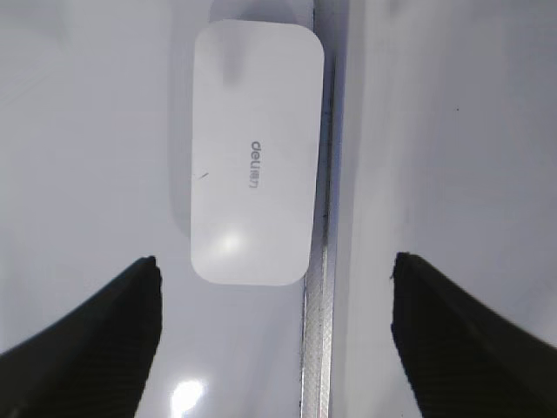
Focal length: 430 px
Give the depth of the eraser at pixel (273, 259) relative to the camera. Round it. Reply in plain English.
Looking through the camera, the eraser at pixel (273, 259) is about 22 centimetres away.

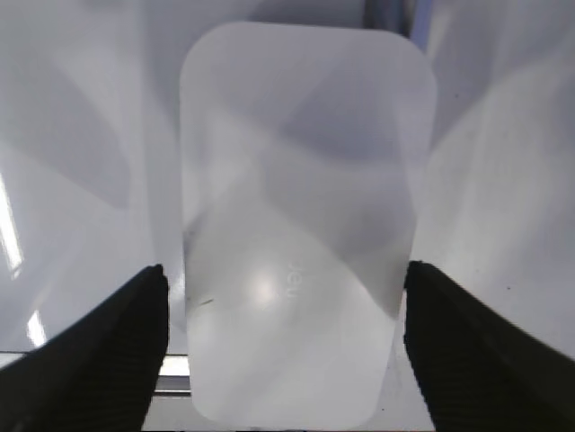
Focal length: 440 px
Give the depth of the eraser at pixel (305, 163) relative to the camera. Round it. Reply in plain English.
Looking through the camera, the eraser at pixel (305, 163) is about 11 centimetres away.

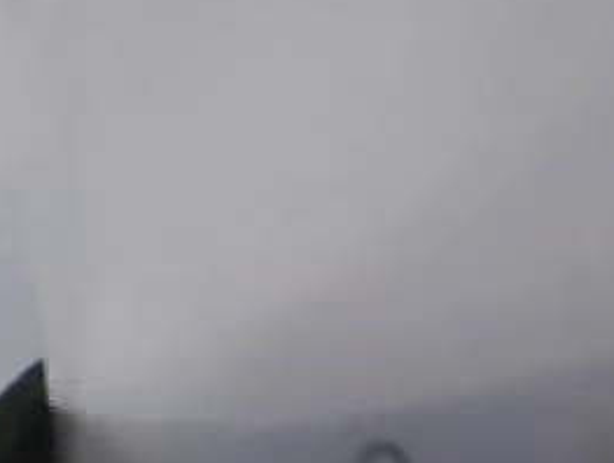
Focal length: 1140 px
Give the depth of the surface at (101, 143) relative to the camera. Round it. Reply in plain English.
Looking through the camera, the surface at (101, 143) is about 9 centimetres away.

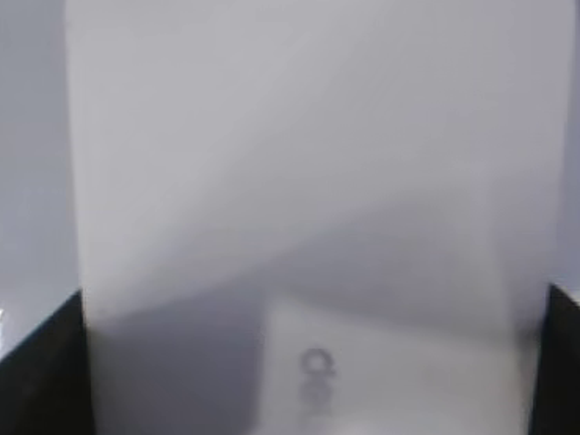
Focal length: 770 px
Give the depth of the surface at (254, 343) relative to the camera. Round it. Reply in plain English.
Looking through the camera, the surface at (254, 343) is about 10 centimetres away.

